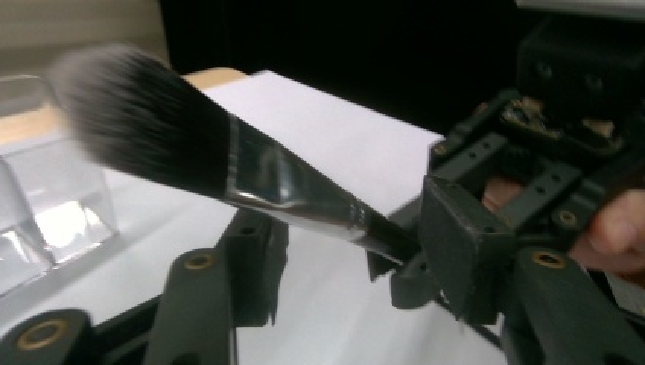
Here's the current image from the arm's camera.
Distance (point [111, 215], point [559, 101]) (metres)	0.27
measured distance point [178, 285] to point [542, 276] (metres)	0.07
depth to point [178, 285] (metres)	0.06
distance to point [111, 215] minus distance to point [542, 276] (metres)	0.17
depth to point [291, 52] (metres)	1.16
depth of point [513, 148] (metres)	0.16
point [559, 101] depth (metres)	0.15
